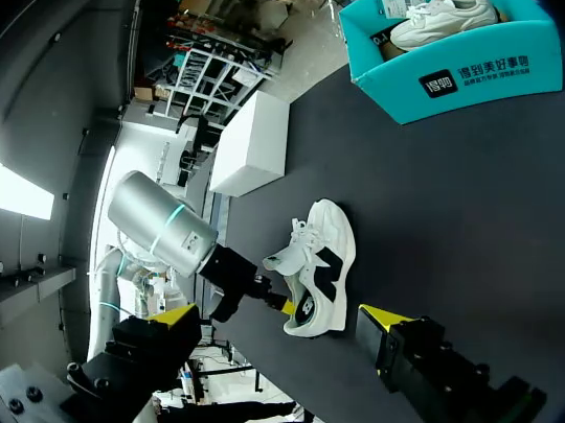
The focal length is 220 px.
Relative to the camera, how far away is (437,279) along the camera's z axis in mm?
272

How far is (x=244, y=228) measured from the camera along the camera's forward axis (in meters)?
0.89

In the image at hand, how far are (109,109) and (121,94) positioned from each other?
0.50 metres

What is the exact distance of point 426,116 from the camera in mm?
323

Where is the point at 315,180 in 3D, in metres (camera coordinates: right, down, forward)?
(0.087, -0.084, 0.577)

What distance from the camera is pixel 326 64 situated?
195.1 cm

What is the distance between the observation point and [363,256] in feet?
1.34

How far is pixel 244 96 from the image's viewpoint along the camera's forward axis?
3627 mm

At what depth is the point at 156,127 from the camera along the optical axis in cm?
405.7

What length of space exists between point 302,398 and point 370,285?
375 millimetres

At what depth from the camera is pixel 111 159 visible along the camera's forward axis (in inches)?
139.15

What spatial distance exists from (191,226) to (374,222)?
1.075ft

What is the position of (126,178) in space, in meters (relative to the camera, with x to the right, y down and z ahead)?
(-0.239, -0.057, 0.273)

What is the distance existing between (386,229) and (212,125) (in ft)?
12.70

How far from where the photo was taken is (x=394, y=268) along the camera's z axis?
34.5cm

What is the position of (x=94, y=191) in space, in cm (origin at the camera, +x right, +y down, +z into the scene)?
(-391.6, -51.7, 334.8)

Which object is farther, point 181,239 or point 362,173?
point 362,173

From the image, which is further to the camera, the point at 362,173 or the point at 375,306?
the point at 362,173

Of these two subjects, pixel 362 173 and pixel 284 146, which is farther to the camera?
pixel 284 146

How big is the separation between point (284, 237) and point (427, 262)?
421 millimetres

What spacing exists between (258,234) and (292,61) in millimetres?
2919

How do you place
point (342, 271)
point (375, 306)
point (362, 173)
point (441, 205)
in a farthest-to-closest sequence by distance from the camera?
point (362, 173) → point (342, 271) → point (375, 306) → point (441, 205)

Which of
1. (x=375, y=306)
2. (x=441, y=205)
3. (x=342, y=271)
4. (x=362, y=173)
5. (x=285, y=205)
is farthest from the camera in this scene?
(x=285, y=205)
